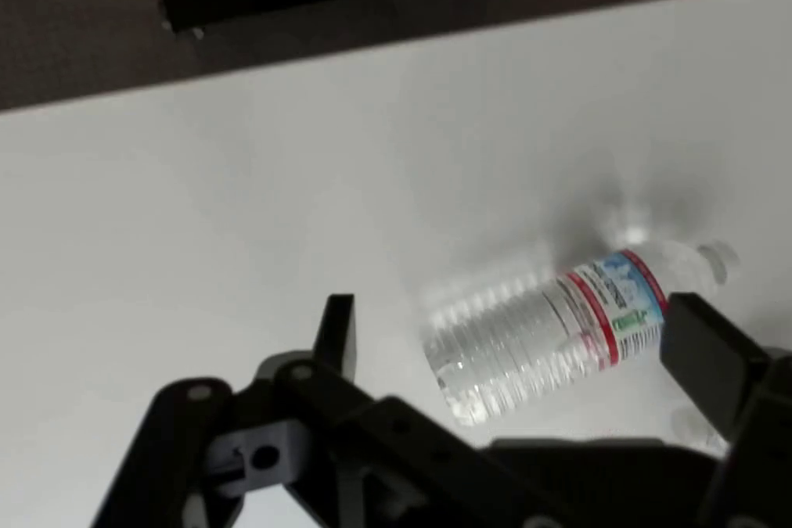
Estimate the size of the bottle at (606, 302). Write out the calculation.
Physical size ≈ 20.4 cm
Edges: (436, 377), (730, 248)
Size in the image = √((730 − 436)² + (377 − 248)²) = 321 px
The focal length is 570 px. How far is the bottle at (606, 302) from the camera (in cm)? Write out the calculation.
Depth = focal length × physical size ÷ size in the image = 570 × 20.4 ÷ 321 = 36.2 cm
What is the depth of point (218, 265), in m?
0.361
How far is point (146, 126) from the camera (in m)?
0.338
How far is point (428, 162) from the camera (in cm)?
35.8
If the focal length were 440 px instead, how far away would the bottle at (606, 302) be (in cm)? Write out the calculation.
Depth = focal length × physical size ÷ size in the image = 440 × 20.4 ÷ 321 = 28.0 cm
